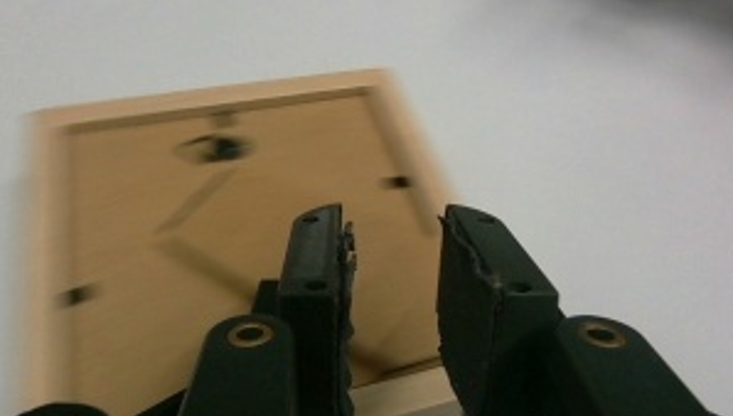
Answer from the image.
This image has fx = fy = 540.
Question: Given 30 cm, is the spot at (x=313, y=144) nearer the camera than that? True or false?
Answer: True

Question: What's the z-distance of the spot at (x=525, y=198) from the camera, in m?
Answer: ~0.210 m

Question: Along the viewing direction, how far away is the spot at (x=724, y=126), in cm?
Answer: ~25.2 cm

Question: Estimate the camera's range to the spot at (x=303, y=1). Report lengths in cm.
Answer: ~27.1 cm

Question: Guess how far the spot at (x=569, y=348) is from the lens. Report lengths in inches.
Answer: ~2.7 in

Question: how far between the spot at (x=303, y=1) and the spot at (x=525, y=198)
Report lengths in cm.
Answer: ~15.0 cm

